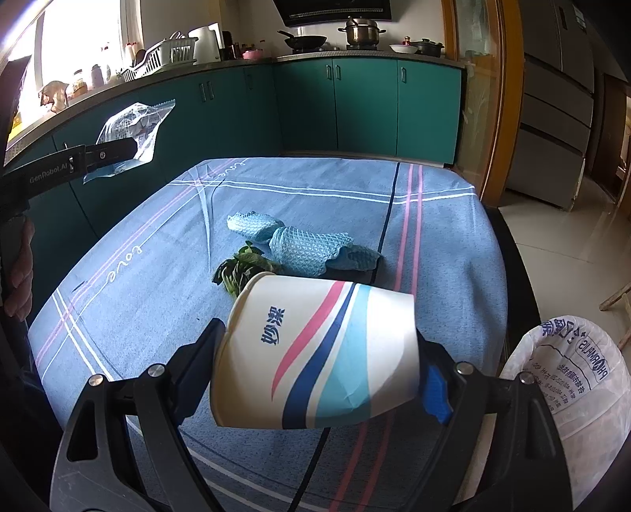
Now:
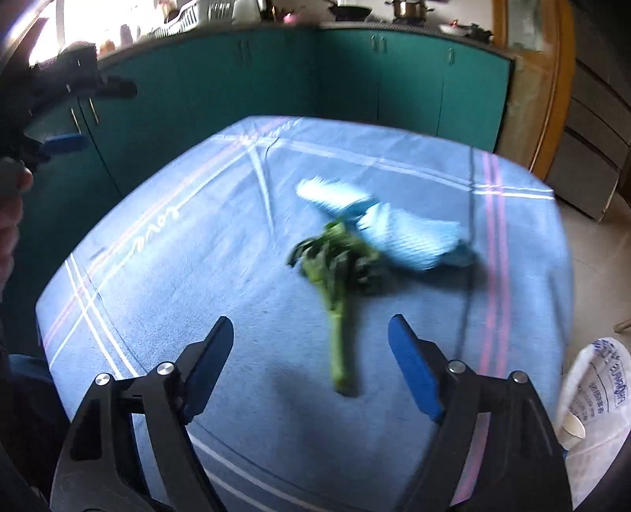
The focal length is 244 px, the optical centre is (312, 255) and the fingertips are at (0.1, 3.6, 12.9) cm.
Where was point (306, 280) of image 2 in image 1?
[227, 293]
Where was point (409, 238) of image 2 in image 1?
[301, 251]
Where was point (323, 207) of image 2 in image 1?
[244, 235]
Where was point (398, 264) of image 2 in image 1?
[296, 272]
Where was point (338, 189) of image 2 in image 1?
[252, 220]
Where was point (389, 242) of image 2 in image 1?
[285, 256]
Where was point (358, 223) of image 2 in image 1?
[269, 244]
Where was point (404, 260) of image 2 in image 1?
[300, 269]
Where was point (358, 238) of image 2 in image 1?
[259, 256]
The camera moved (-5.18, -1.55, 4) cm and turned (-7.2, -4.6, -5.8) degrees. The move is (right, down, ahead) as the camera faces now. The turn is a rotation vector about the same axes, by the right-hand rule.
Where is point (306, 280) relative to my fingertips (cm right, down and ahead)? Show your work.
Same point in image 1: (227, 293)
Lens distortion: small
Corrected for the turn = (227, 293) rotated by (7.2, 4.6, 5.8) degrees = (247, 254)
Shift in x = 247 − 306 = -59 px
Pixels from centre = 247 − 312 = -65 px
Depth = (focal length × move right − pixels from centre × move ahead) / shift = (244 × (-5.18) − (-65) × 4) / (-59) = (-1263.92 − (-260)) / (-59) = -1003.92 / (-59) = 17.0 cm
Right of the camera = (x − centre x) × depth / focal length = (306 − 312) × 17.0 / 244 = -0.4 cm
Down from the camera = (y − centre y) × depth / focal length = (280 − 255) × 17.0 / 244 = 1.7 cm
Offset = (right, down, depth) − fingertips = (-0.4, 1.7, 17.0) − (0.1, 3.6, 12.9) = (-0.5, -1.9, 4.1) cm
Between the fingers? no
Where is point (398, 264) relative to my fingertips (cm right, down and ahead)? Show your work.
Same point in image 1: (296, 272)
Lens distortion: small
Corrected for the turn = (296, 272) rotated by (7.2, 4.6, 5.8) degrees = (316, 241)
Shift in x = 316 − 398 = -82 px
Pixels from centre = 316 − 312 = 4 px
Depth = (focal length × move right − pixels from centre × move ahead) / shift = (244 × (-5.18) − 4 × 4) / (-82) = (-1263.92 − 16) / (-82) = -1279.92 / (-82) = 15.6 cm
Right of the camera ≈ 5.8 cm
Down from the camera ≈ 0.6 cm
Offset = (right, down, depth) − fingertips = (5.8, 0.6, 15.6) − (0.1, 3.6, 12.9) = (5.7, -3.0, 2.7) cm
Between the fingers? no
